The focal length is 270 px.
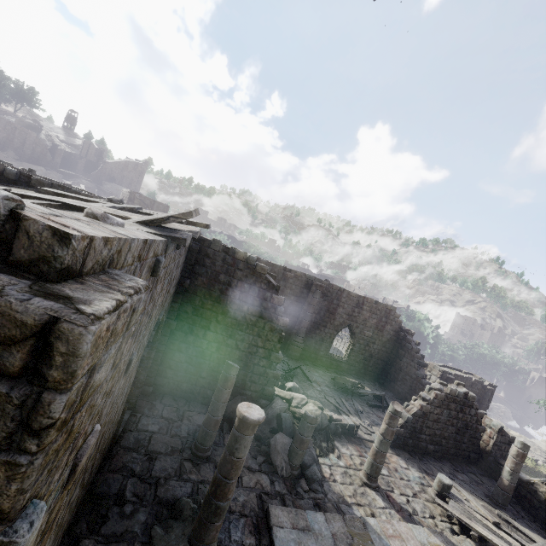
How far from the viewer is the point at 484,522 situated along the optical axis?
10.4 meters

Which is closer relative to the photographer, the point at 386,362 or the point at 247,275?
the point at 247,275

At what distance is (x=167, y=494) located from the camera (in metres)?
7.64

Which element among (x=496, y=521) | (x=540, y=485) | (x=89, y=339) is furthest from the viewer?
(x=540, y=485)

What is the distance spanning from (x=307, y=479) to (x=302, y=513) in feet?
6.01

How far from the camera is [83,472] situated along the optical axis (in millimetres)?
5266

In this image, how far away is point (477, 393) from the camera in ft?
86.7

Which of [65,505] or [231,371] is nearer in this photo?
[65,505]

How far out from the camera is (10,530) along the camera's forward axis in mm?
1394

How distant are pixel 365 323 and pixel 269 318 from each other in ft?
48.0

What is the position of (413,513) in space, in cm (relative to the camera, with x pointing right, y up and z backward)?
(528, -903, -1027)

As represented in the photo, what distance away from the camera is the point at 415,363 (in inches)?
875

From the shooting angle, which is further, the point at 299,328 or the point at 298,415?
the point at 299,328

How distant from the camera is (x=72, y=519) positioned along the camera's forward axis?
5973 mm

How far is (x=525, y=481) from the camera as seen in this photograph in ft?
44.9

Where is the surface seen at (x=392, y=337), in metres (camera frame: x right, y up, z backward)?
(10.89, -5.85, -24.80)

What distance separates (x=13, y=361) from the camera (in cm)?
131

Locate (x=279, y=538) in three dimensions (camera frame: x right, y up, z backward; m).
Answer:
(0.17, -6.97, -7.16)

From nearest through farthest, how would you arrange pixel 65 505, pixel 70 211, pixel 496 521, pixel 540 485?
pixel 65 505
pixel 70 211
pixel 496 521
pixel 540 485

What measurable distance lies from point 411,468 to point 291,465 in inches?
283

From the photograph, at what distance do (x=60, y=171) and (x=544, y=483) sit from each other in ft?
281

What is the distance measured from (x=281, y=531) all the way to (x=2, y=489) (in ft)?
28.2

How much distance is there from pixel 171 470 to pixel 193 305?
566cm
